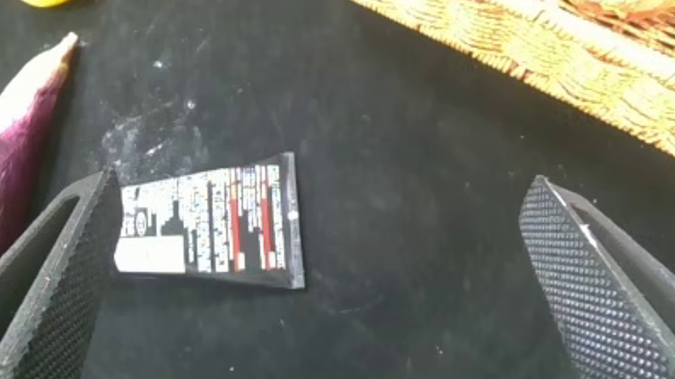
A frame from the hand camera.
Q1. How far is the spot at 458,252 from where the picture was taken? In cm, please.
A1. 28.5 cm

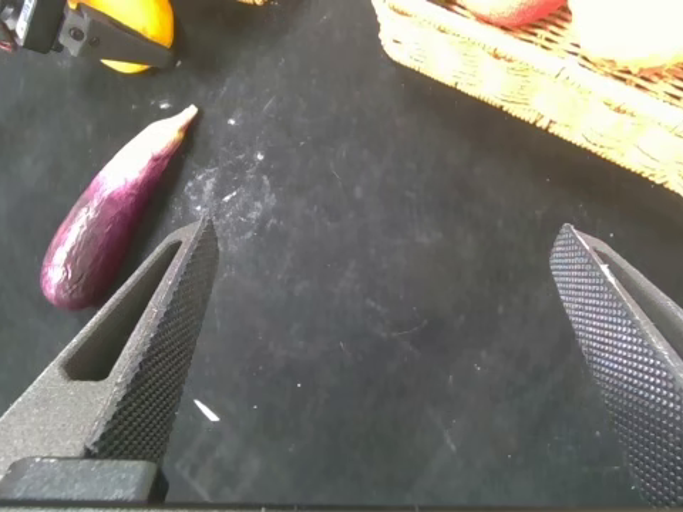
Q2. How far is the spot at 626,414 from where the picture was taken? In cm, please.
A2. 9.2 cm

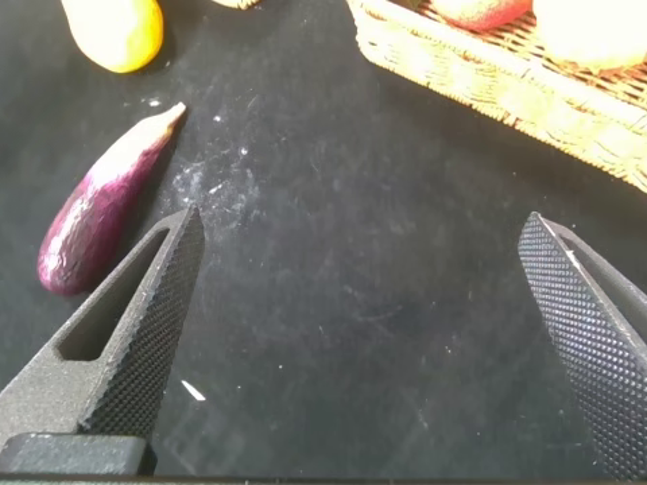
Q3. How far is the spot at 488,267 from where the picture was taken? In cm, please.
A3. 26.5 cm

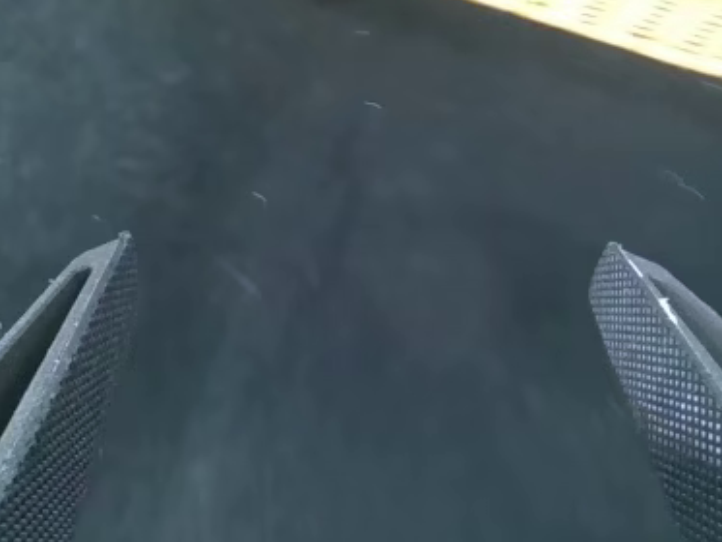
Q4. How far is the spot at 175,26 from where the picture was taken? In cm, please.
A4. 33.1 cm

